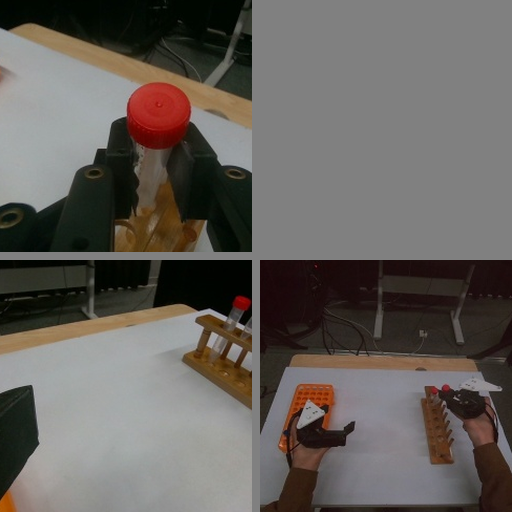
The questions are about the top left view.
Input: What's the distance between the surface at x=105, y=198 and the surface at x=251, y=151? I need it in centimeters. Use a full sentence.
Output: The actual distance between the surface at x=105, y=198 and the surface at x=251, y=151 is close to 30.4 centimeters.
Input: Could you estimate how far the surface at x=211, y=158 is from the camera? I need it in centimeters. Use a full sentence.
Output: In camera coordinates, the surface at x=211, y=158 has a depth of 7.3 centimeters.
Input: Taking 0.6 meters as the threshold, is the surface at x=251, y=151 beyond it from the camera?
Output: no
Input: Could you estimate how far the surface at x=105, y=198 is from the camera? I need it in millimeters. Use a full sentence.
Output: The surface at x=105, y=198 appears at a camera distance of 61 millimeters.
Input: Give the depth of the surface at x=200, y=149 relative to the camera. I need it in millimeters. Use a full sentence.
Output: The surface at x=200, y=149 sits 76 millimeters from the camera.
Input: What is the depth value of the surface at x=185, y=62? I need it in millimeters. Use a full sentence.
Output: In camera coordinates, the surface at x=185, y=62 has a depth of 1685 millimeters.
